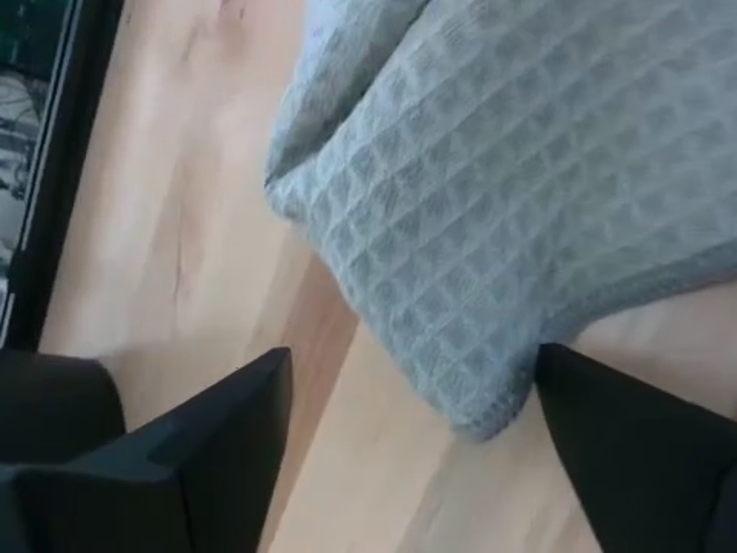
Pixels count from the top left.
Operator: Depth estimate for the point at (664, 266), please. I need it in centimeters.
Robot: 9.7cm, roughly.
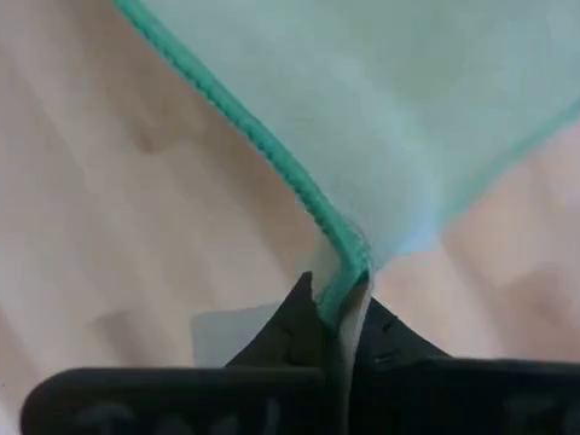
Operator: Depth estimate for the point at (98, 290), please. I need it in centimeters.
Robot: 26.0cm, roughly.
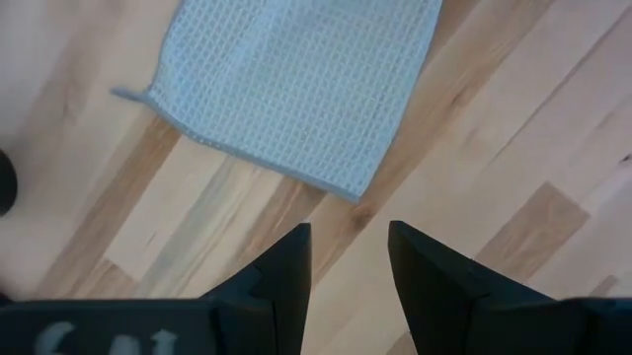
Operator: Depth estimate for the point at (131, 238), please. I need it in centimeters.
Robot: 29.9cm, roughly.
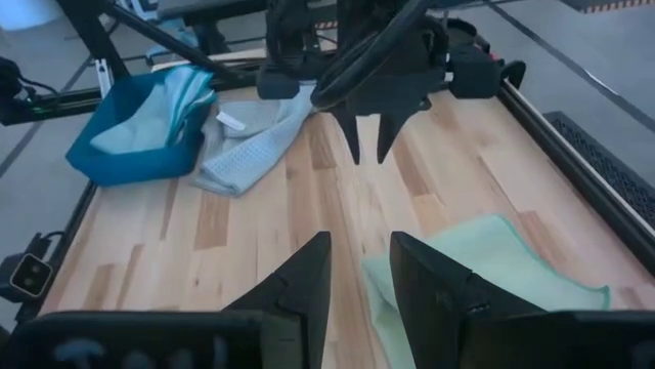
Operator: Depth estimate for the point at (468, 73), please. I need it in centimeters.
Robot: 24.5cm, roughly.
